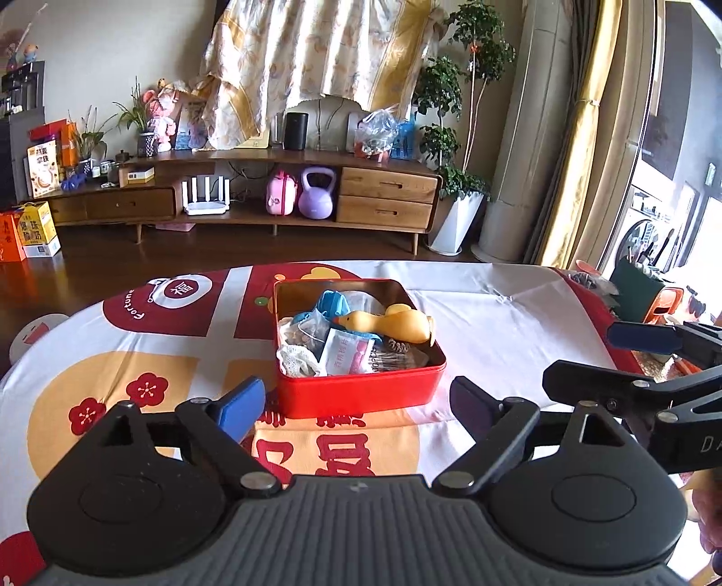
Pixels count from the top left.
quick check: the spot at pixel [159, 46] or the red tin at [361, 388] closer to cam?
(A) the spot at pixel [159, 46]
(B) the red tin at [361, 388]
(B) the red tin at [361, 388]

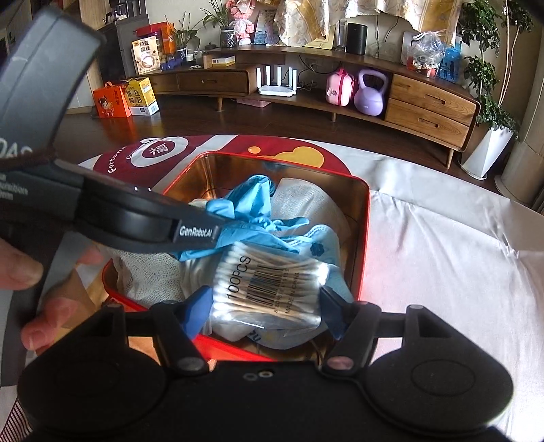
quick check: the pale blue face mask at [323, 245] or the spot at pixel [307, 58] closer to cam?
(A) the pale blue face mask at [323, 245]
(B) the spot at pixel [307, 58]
(A) the pale blue face mask at [323, 245]

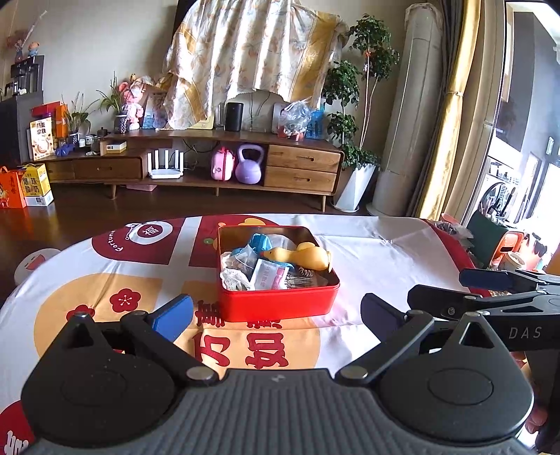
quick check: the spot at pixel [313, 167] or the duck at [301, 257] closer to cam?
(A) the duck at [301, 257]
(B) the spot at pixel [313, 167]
(A) the duck at [301, 257]

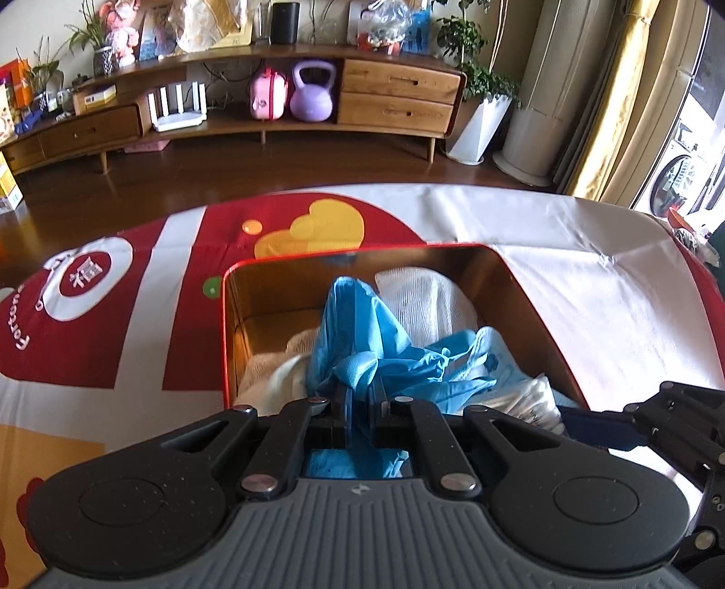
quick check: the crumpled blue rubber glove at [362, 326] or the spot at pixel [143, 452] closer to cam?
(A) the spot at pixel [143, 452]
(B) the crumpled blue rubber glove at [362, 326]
(A) the spot at pixel [143, 452]

